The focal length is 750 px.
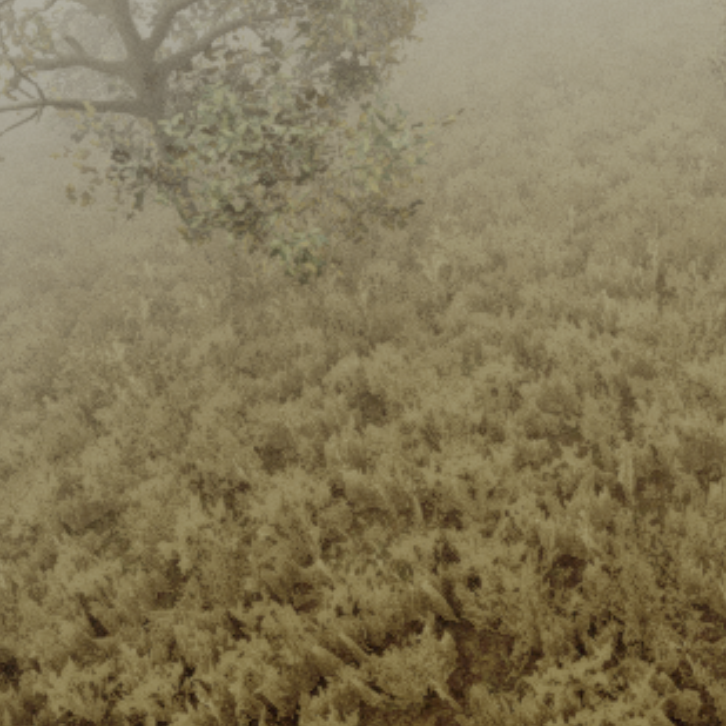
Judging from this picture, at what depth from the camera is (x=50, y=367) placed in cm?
916

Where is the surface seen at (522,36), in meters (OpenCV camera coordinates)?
(3.62, -7.43, 16.10)

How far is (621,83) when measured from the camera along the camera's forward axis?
454 inches

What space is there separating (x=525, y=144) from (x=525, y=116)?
1.90 m

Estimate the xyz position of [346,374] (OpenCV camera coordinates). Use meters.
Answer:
(-0.15, 0.06, 7.29)

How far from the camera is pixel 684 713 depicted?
4.17 m

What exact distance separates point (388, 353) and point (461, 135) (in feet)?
17.6

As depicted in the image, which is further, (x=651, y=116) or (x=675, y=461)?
(x=651, y=116)

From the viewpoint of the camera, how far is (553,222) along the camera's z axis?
27.8 feet

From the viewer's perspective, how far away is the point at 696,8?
536 inches

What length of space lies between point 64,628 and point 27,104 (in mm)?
6061

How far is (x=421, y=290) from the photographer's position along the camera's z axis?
8.30 meters

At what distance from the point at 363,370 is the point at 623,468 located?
108 inches

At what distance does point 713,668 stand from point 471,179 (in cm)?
673

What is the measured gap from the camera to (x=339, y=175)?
756 centimetres

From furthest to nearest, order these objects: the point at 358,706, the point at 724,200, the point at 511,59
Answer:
the point at 511,59
the point at 724,200
the point at 358,706

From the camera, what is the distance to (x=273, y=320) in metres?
8.14

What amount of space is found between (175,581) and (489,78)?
11.4 meters

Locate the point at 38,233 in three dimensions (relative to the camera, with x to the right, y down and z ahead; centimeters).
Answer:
(-580, -241, 1344)

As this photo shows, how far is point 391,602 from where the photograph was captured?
16.5ft

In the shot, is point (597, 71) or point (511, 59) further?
point (511, 59)

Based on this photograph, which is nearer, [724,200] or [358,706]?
[358,706]

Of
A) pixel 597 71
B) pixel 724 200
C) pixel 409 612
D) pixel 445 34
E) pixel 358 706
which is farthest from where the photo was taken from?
pixel 445 34
